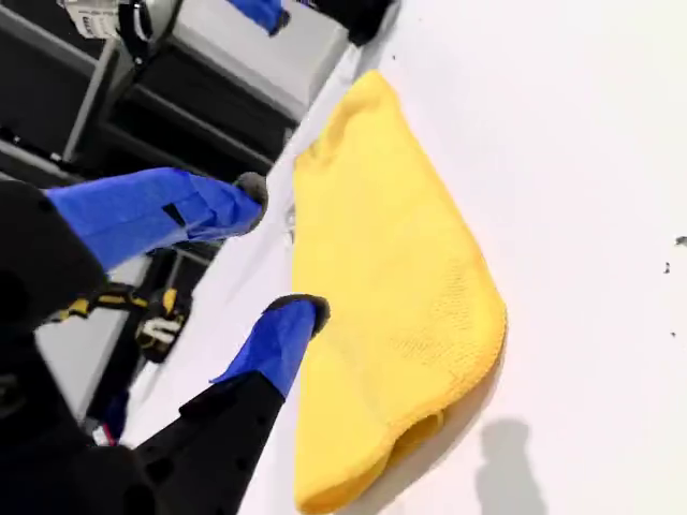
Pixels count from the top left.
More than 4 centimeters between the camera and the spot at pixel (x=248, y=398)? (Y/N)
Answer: Y
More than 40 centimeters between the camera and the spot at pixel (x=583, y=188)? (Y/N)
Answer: N
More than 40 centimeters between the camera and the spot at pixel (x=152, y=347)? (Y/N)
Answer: Y
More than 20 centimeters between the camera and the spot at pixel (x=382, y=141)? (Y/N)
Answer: Y
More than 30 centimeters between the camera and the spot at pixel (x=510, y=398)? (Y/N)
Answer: N
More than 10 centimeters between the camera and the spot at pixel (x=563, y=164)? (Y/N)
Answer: Y
